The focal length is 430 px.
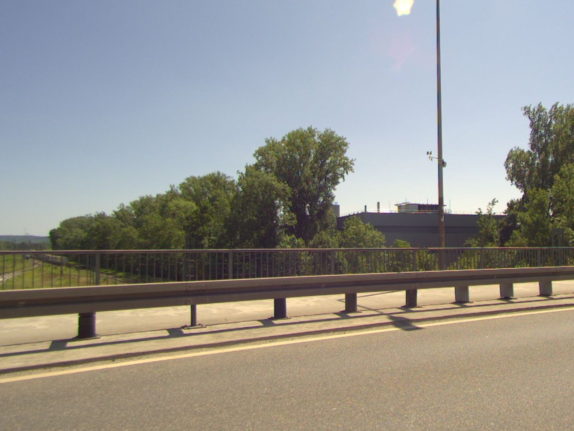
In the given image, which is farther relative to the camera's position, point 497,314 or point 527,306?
point 527,306

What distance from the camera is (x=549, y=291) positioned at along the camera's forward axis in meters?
9.45

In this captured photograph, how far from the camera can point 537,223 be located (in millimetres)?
47428

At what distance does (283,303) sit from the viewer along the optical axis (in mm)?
8164

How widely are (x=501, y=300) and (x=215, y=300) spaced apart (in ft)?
18.9

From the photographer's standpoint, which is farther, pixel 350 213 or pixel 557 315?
pixel 350 213

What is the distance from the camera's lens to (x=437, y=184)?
39.9ft

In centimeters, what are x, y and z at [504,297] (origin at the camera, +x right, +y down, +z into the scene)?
(465, 167, 876)

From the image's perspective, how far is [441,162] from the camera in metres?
12.3

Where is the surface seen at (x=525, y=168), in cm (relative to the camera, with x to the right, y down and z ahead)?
(4324, -817, 7469)

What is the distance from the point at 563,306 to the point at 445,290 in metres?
2.51

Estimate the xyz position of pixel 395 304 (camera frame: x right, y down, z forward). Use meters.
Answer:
(2.05, 1.61, 7.94)

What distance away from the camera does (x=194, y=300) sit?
6.05 metres

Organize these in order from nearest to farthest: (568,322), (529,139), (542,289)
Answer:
(568,322) → (542,289) → (529,139)

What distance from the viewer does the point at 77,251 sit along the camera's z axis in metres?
8.22

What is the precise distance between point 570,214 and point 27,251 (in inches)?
2413

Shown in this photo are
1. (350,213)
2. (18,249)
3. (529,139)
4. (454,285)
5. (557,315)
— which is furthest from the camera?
(529,139)

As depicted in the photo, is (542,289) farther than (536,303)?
Yes

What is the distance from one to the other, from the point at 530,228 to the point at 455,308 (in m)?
48.4

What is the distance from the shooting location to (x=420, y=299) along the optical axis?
28.4ft

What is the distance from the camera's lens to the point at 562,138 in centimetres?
7053

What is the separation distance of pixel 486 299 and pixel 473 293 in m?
0.91

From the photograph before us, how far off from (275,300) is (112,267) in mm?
3468
